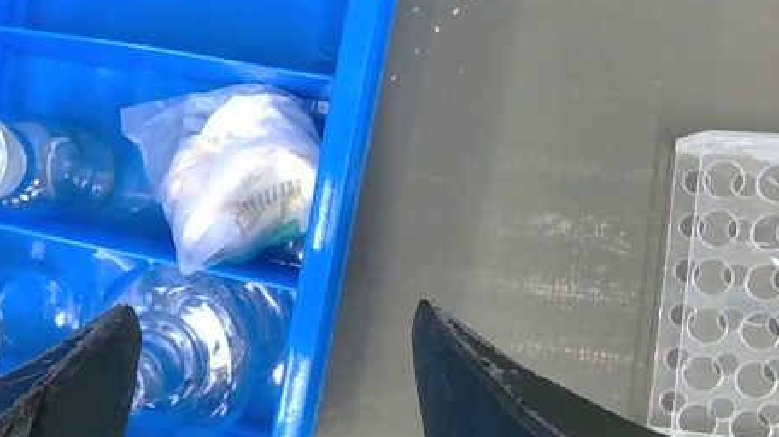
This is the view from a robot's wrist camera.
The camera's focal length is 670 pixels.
fingers to the crumpled plastic bag at pixel <233, 173> forward along the gripper's pointing direction:
113 mm
the round flask at pixel <190, 335> distance from viewpoint:
271 mm
L/R of the crumpled plastic bag at pixel <233, 173> w.r.t. gripper:
Left
